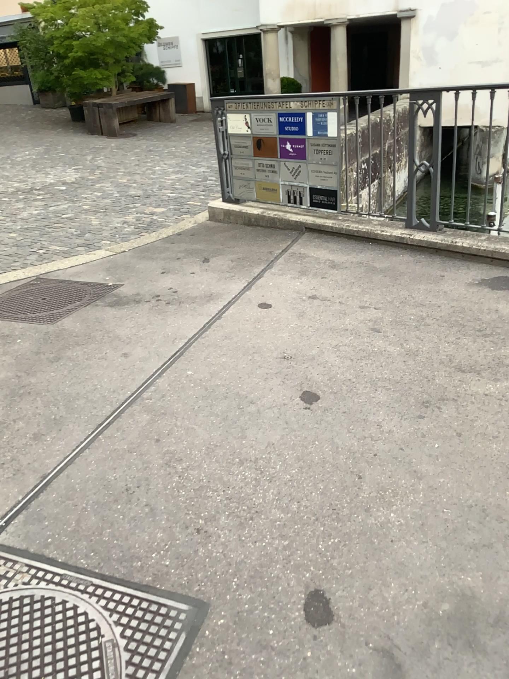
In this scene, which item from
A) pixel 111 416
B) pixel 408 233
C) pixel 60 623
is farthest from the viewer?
pixel 408 233

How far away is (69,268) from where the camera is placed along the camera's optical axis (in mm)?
4742

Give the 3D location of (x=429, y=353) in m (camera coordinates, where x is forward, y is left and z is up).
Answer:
(2.82, -0.87, -0.08)

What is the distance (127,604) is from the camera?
161cm

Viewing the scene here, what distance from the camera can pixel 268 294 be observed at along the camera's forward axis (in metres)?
3.72

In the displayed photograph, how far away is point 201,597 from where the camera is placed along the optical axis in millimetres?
1628

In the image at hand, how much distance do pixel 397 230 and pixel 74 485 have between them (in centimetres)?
329

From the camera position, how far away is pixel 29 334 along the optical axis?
3.46 meters

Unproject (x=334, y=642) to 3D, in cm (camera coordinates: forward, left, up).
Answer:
(147, -20, -79)

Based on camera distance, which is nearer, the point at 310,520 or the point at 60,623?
the point at 60,623

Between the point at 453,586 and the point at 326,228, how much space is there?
378cm

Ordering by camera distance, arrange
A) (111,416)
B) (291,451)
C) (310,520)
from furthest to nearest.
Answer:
(111,416), (291,451), (310,520)

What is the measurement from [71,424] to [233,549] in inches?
41.3

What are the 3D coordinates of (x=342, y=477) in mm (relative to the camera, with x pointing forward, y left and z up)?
(2043, -313, -507)

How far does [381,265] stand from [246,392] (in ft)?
6.31

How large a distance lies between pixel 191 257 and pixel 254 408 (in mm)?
2414

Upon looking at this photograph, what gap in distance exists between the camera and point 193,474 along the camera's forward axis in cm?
212

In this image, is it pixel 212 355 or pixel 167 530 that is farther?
pixel 212 355

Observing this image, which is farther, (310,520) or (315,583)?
(310,520)

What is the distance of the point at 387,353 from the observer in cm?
286

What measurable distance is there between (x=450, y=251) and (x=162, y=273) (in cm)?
220

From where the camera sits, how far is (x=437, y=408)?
2383mm

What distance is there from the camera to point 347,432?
90.0 inches
